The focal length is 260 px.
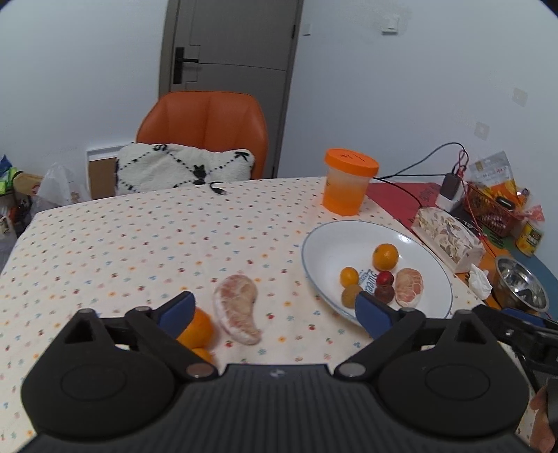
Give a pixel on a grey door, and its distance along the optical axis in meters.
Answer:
[230, 69], 1.421 meters

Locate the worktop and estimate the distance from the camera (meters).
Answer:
(122, 244), 0.330 meters

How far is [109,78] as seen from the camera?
3.619 ft

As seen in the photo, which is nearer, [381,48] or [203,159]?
[203,159]

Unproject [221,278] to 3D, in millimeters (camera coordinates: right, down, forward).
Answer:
(-66, 56, 305)

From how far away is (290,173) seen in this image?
1.861 metres

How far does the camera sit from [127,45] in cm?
103.8

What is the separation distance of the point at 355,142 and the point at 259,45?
3.108ft

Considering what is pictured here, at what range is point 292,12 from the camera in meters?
1.316

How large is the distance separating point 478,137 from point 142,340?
1007 millimetres

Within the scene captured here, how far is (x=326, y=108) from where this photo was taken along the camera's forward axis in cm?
136.4

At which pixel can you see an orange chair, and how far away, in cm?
(205, 129), 88.9 cm

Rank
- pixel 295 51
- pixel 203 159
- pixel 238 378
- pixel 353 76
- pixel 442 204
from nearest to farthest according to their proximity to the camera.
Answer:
pixel 238 378
pixel 442 204
pixel 203 159
pixel 353 76
pixel 295 51

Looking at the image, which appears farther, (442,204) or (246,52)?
(246,52)

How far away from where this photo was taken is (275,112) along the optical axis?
1736 mm

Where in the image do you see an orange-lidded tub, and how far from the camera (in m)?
[348, 181], 0.446 m

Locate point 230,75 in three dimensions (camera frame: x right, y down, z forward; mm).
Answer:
(-300, -1019, 1442)

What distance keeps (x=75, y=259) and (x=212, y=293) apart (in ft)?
0.704

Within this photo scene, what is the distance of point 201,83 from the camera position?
1.393 meters

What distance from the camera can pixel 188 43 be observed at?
1199mm

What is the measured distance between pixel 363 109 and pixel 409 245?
100.9 cm
